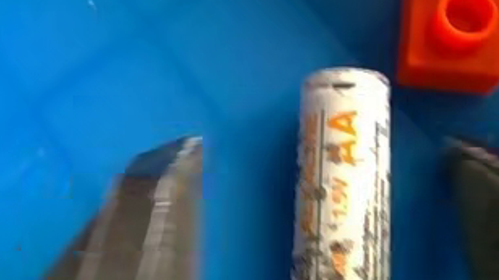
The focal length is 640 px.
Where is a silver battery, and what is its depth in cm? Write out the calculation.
Position in the image: (342, 237)
Edges: (294, 240), (389, 243)
Size in pixels = sqrt((389 - 294)^2 + (243 - 240)^2) = 95 px
Real size: about 1.4 cm
Depth = focal length * real size / size in pixels = 640 * 1.4 / 95 = 9.4 cm
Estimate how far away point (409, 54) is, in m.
0.108
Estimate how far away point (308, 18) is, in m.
0.122
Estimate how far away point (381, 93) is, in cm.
10.3
